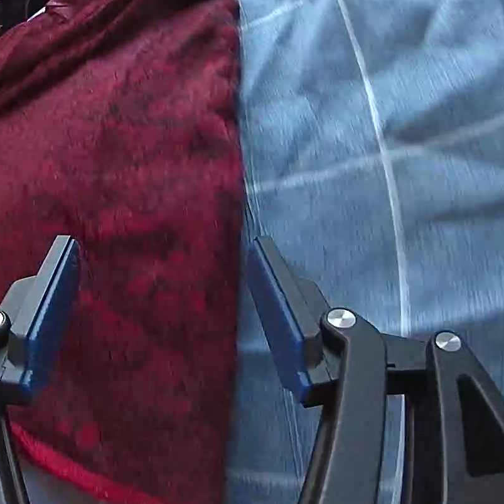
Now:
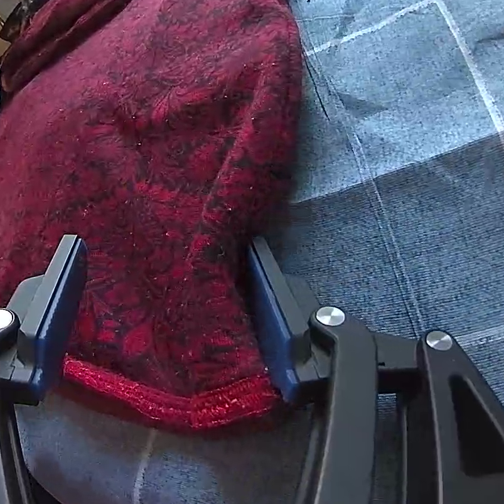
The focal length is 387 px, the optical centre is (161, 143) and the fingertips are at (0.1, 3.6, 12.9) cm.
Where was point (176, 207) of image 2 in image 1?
[120, 333]
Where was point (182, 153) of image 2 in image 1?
[126, 281]
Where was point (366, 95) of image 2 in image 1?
[294, 256]
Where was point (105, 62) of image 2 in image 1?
[57, 142]
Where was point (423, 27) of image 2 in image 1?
[364, 192]
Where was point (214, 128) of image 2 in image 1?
[155, 265]
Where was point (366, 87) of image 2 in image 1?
[296, 247]
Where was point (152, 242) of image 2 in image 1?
[99, 360]
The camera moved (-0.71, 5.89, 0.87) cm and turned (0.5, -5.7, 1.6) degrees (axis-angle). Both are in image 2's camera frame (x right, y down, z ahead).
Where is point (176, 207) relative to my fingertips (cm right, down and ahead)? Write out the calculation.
Same point in image 1: (120, 333)
Lens distortion: too large to triangulate
Depth by eye ≈ 14.8 cm
Right of the camera = (x − centre x) × depth / focal length = (176 − 161) × 14.8 / 387 = 0.6 cm
Down from the camera = (y − centre y) × depth / focal length = (207 − 143) × 14.8 / 387 = 2.4 cm
From the fingertips = (right, down, depth) − fingertips = (0.6, 2.4, 14.8) − (0.1, 3.6, 12.9) = (0.5, -1.2, 1.9) cm
Between the fingers? no
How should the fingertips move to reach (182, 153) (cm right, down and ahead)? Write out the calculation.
Same point in image 1: (126, 281)
Lens distortion: small
With the camera's turn undone = (126, 281) rotated by (-0.5, 5.7, -1.6) degrees = (168, 285)
Parallax in y = 285 − 153 = 132 px
Pixels from centre = 285 − 143 = 142 px
Depth = (focal length × move down − pixels from centre × move ahead) / parallax = (387 × 5.89 − 142 × 0.87) / 132 = (2279.43 − 123.54) / 132 = 2155.89 / 132 = 16.3 cm
Right of the camera = (x − centre x) × depth / focal length = (182 − 161) × 16.3 / 387 = 0.9 cm
Down from the camera = (y − centre y) × depth / focal length = (153 − 143) × 16.3 / 387 = 0.4 cm
From the fingertips = (right, down, depth) − fingertips = (0.9, 0.4, 16.3) − (0.1, 3.6, 12.9) = (0.8, -3.2, 3.4) cm
Between the fingers? no
